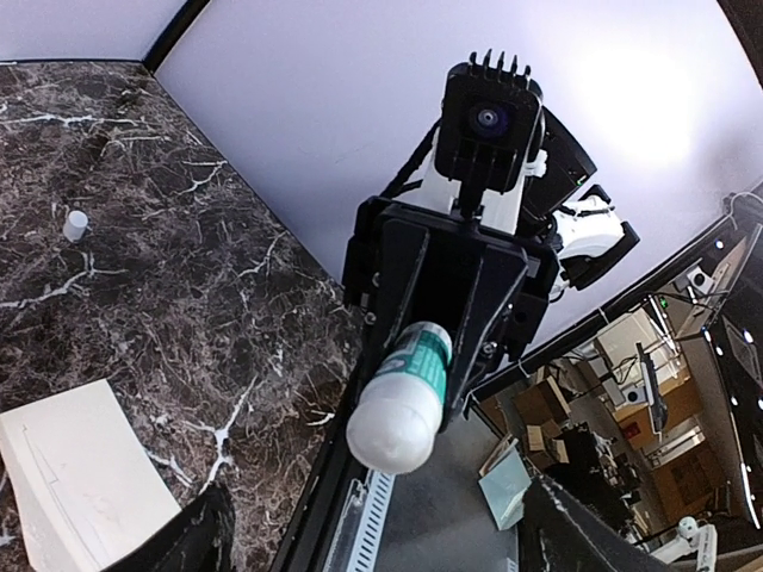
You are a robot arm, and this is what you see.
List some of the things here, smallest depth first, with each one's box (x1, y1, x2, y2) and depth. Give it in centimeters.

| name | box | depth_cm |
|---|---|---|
| small white cap | [346, 399, 434, 474] | 9.3 |
| small white cap | [63, 210, 88, 242] | 34.8 |
| cardboard box | [479, 437, 531, 530] | 76.3 |
| cardboard box | [525, 421, 569, 471] | 312.0 |
| cardboard box | [513, 378, 570, 425] | 347.0 |

